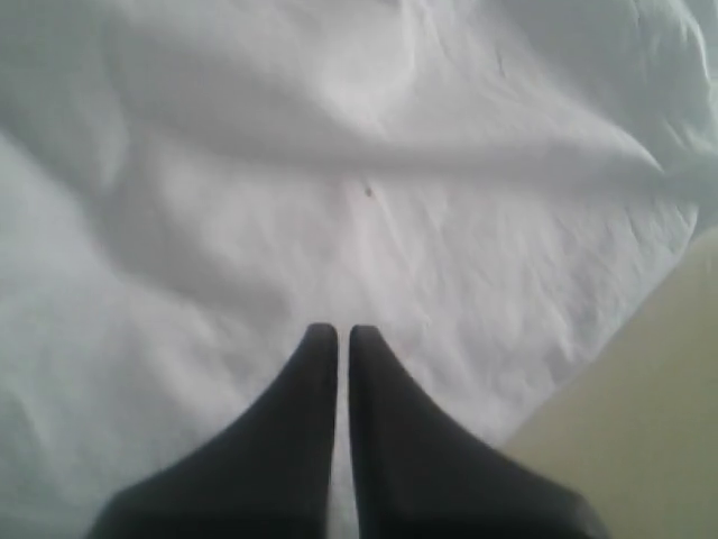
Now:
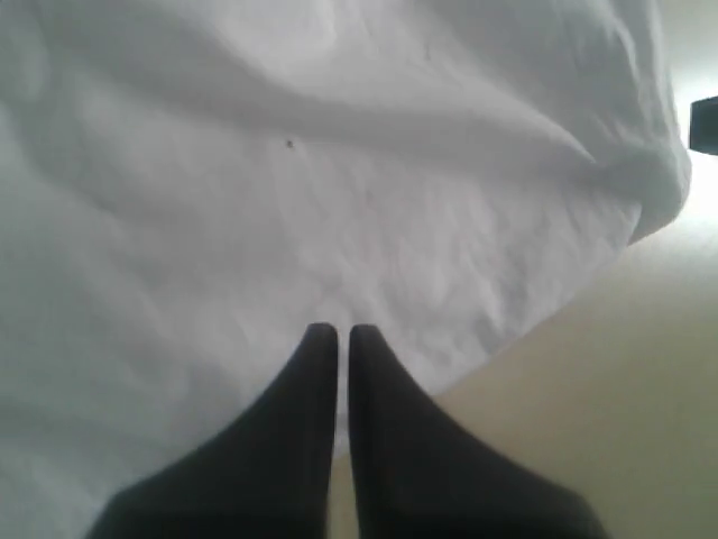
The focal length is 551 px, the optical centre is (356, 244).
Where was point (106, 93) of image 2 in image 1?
[188, 167]
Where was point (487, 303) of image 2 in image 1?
[557, 332]
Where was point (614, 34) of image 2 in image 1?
[688, 31]
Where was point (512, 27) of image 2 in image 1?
[585, 29]
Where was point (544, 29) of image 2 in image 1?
[619, 30]
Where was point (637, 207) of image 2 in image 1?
[695, 209]
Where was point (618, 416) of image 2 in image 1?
[667, 420]
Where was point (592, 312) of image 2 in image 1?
[650, 323]
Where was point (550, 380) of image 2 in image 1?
[610, 396]
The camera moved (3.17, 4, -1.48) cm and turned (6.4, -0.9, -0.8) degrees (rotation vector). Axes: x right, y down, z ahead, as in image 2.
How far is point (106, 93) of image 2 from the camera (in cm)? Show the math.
Same point in image 1: (188, 167)
Lens distortion: small
With the camera's turn undone = (188, 167) rotated by (-6.4, 0.9, 0.8) degrees = (200, 227)
Shift in y = 227 - 93 = 134 px
Pixels from centre = 227 - 244 = -17 px
Depth = (focal length * move down - pixels from centre * move ahead) / shift = (551 * 4 - (-17) * (-1.48)) / 134 = (2204 - 25.16) / 134 = 2178.84 / 134 = 16.3 cm
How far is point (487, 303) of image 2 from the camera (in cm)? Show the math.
Same point in image 1: (557, 332)
Lens distortion: small
With the camera's turn undone = (557, 332) rotated by (-6.4, 0.9, 0.8) degrees = (570, 400)
Shift in y = 400 - 303 = 97 px
Pixels from centre = 400 - 244 = 156 px
Depth = (focal length * move down - pixels from centre * move ahead) / shift = (551 * 4 - 156 * (-1.48)) / 97 = (2204 - (-230.88)) / 97 = 2434.88 / 97 = 25.1 cm
